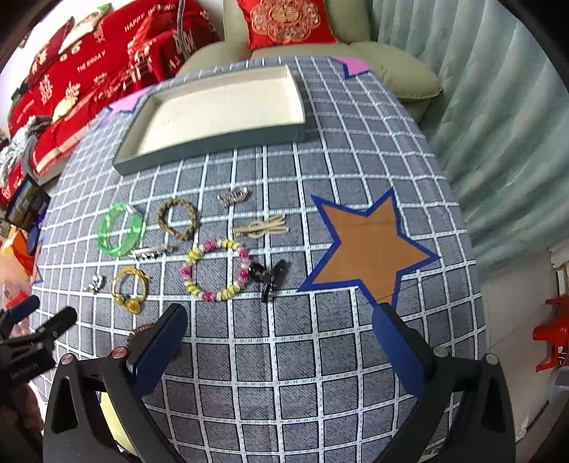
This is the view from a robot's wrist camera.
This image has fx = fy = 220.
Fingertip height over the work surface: 0.068 m
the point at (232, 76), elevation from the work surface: 0.021 m
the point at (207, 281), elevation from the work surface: 0.000 m
